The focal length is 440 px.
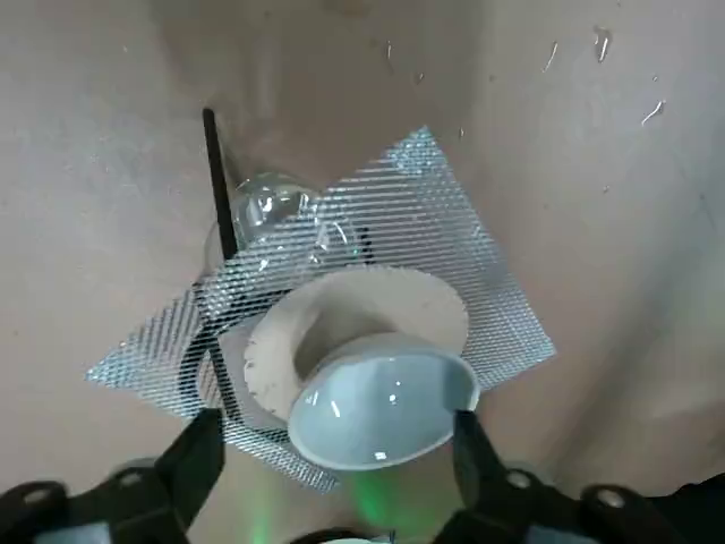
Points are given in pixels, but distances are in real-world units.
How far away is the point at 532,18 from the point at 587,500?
9.35 inches

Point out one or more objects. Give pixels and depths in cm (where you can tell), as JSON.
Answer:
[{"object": "crucible", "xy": [380, 408], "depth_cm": 14.7}, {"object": "wire mesh", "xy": [475, 285]}]

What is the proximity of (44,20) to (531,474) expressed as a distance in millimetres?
243

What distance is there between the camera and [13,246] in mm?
234

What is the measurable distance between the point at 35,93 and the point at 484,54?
0.724 feet

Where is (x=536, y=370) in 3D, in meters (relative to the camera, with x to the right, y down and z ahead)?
(0.175, 0.094, 0.447)

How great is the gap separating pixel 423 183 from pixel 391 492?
0.490 meters

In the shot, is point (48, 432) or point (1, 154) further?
point (48, 432)

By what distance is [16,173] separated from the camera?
8.39 inches

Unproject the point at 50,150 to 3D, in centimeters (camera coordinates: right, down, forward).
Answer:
(-15.2, -6.2, 21.1)

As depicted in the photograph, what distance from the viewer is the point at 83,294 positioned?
0.261m

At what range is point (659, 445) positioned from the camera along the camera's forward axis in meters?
0.677

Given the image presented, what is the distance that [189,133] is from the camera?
22.3 centimetres

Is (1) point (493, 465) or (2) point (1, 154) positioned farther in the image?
(2) point (1, 154)

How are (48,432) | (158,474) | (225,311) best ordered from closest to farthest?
1. (158,474)
2. (225,311)
3. (48,432)

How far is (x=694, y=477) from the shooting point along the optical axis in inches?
32.65

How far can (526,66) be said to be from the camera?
24.9cm

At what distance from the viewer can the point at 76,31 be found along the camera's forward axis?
0.611 feet
